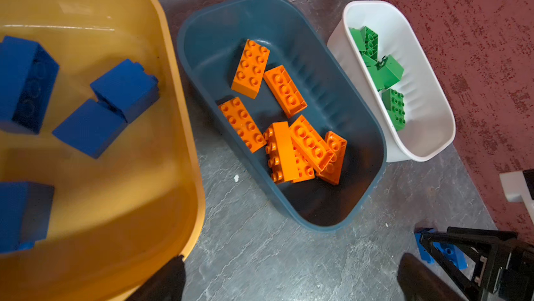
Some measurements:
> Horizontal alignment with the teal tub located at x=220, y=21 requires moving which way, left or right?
Looks like left.
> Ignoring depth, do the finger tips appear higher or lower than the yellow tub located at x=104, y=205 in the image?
In the image, the finger tips appear lower than the yellow tub located at x=104, y=205.
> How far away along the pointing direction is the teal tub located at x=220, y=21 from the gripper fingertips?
Close to 20.3 cm.
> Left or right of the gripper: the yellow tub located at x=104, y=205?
Left.
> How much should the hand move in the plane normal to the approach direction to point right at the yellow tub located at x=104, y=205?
Shift 16.3 cm left and 4.2 cm down.
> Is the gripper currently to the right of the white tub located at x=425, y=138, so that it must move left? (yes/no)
no
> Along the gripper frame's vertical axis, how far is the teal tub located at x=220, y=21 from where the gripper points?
Offset is 9.3 cm up.
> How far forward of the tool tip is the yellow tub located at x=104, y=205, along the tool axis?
Still 8.7 cm.
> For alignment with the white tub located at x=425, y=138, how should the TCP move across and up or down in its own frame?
You'd move 24.1 cm right and 7.7 cm down.
